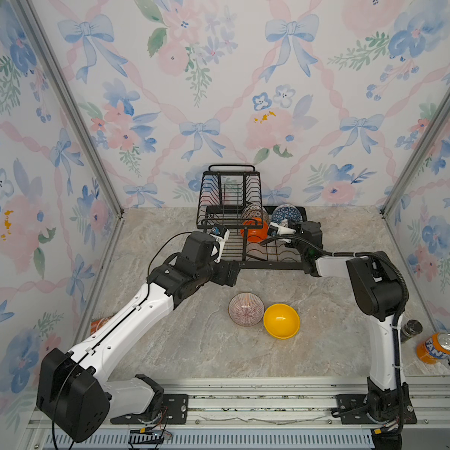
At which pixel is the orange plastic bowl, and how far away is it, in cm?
(253, 222), 83.7 cm
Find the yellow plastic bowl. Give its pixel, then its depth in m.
(282, 320), 0.880 m
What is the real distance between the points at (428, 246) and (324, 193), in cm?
43.4
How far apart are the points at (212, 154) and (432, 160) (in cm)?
78.8
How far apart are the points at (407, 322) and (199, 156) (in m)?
0.881
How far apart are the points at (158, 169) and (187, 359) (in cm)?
70.8
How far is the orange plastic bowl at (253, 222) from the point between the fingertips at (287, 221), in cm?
26.6
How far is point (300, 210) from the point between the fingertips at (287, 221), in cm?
9.3
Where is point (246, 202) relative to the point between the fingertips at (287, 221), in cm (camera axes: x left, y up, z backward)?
15.5, 8.2, -7.2
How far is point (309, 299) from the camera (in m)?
0.964
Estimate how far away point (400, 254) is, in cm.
114.1
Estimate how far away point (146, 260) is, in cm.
106.7
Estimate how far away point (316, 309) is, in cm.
94.2
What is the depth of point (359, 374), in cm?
81.6
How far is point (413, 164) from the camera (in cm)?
105.1
